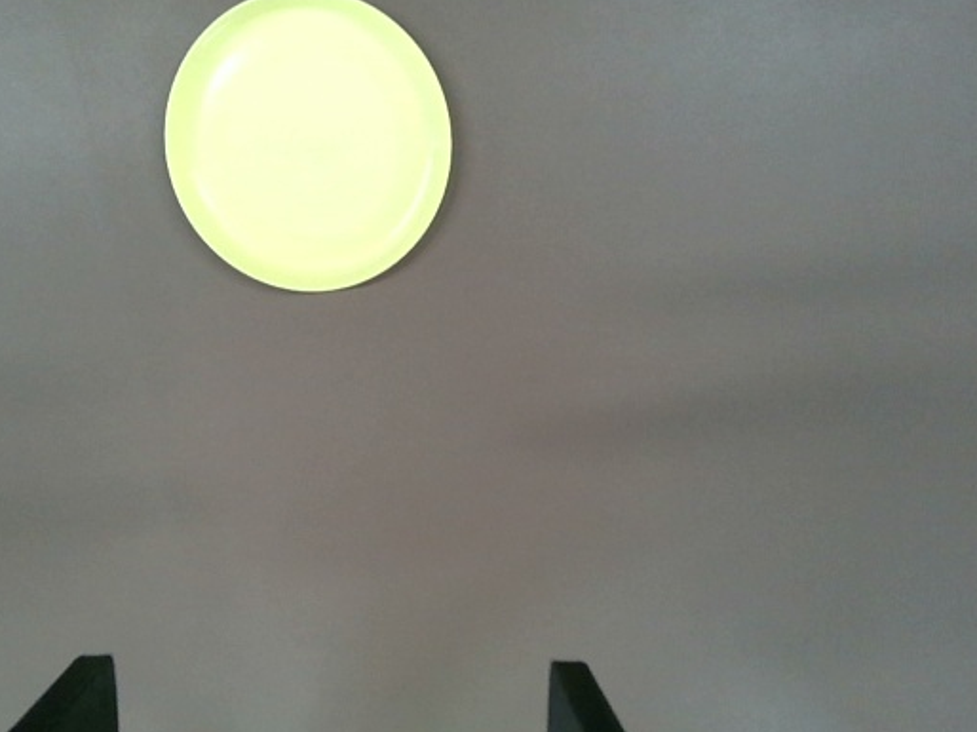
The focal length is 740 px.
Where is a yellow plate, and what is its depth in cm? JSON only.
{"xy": [305, 118], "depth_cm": 47.7}
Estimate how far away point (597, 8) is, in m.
0.458
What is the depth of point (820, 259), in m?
0.506
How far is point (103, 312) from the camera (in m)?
0.523
